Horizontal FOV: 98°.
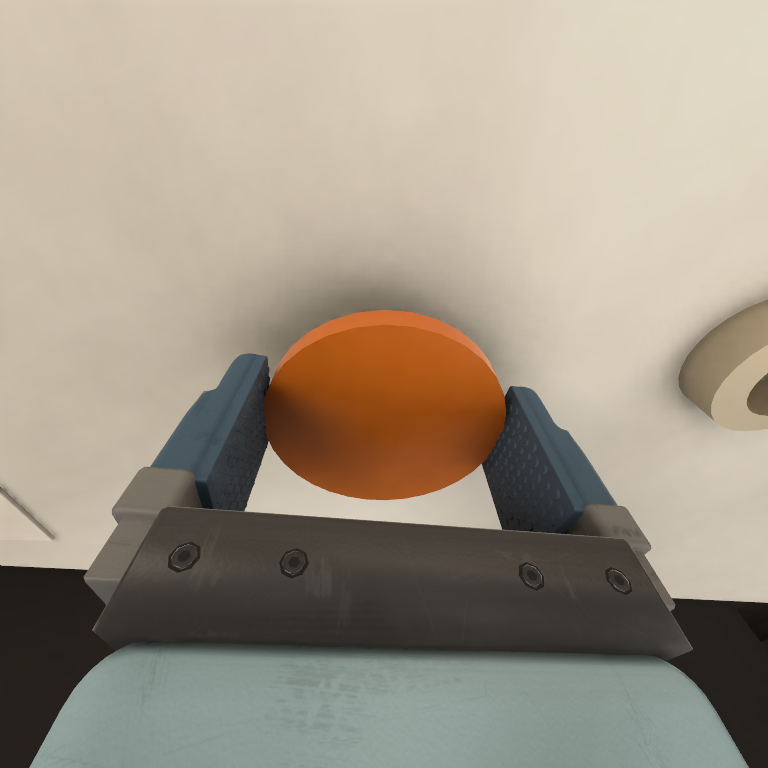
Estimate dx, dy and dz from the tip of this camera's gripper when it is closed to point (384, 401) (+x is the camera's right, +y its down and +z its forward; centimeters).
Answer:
(0.0, -0.4, -1.5)

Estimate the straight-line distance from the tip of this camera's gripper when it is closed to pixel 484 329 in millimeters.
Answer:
56

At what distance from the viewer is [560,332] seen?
0.14 metres

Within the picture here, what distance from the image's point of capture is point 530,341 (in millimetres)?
148

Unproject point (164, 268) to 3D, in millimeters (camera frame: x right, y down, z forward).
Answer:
(-83, -44, 125)

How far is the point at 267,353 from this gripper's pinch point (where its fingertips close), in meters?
0.06

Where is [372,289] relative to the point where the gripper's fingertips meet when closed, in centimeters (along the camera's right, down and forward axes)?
(-0.5, -4.8, 0.1)

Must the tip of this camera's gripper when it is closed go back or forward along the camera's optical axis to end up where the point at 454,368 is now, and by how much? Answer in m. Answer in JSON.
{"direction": "back", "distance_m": 0.024}

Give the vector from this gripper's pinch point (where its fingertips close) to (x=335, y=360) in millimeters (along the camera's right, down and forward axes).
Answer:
(-16, -17, -26)

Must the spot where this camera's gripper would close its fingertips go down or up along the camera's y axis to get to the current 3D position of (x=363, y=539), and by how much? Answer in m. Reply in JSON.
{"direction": "down", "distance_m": 0.019}

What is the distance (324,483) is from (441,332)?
0.09 metres

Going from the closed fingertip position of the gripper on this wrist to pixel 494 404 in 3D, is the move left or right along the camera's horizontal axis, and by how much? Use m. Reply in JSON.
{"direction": "right", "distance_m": 0.039}

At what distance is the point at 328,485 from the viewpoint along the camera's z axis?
14.5 centimetres

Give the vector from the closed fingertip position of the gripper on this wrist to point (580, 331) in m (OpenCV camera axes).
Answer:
(0.086, -0.033, 0.014)

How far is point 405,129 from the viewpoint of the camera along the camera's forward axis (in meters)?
0.10

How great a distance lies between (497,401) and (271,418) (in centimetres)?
8.1

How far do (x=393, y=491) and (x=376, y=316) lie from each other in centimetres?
8.4

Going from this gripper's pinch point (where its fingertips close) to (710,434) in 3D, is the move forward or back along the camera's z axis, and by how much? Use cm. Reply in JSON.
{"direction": "forward", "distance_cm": 5.6}

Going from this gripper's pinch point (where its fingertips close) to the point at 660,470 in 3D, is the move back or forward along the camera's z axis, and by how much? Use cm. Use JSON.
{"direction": "forward", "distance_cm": 7.6}

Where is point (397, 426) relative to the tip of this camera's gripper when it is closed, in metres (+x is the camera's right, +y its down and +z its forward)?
(0.004, 0.006, -0.008)
